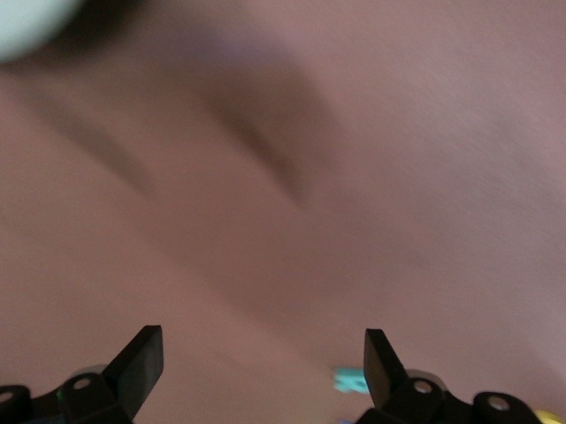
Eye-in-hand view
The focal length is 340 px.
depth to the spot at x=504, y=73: 16.1 cm
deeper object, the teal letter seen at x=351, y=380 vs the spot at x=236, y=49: the teal letter seen at x=351, y=380
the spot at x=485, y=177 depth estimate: 19.2 cm
